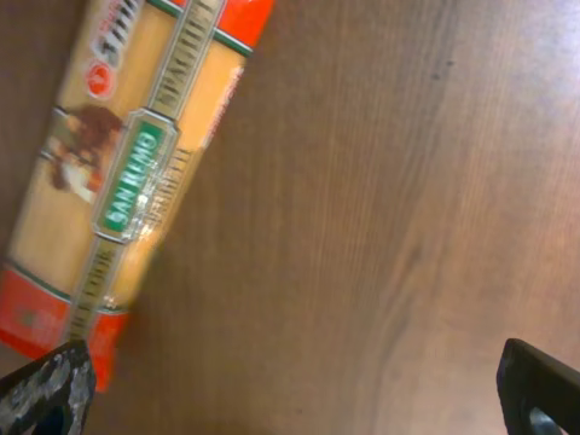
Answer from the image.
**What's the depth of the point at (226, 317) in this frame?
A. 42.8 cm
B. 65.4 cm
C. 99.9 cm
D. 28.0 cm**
D. 28.0 cm

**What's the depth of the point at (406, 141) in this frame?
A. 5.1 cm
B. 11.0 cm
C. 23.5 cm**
C. 23.5 cm

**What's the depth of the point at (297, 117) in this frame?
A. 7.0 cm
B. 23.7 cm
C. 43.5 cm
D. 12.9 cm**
B. 23.7 cm

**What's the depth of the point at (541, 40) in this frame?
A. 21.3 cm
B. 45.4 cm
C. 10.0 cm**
A. 21.3 cm

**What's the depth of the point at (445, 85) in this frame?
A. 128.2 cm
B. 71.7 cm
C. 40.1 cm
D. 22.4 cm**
D. 22.4 cm

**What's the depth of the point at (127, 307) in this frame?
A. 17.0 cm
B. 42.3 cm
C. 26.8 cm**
C. 26.8 cm

